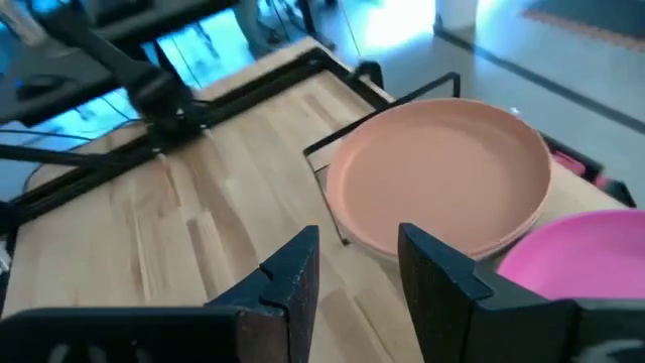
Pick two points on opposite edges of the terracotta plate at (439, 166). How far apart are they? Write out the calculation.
Actual size ≈ 18.7 cm
Edges: (328, 177), (549, 177)
Size in the image = 549 - 328 = 221 px
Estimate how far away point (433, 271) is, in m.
0.076
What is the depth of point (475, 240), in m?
0.260
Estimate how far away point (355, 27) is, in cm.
269.5
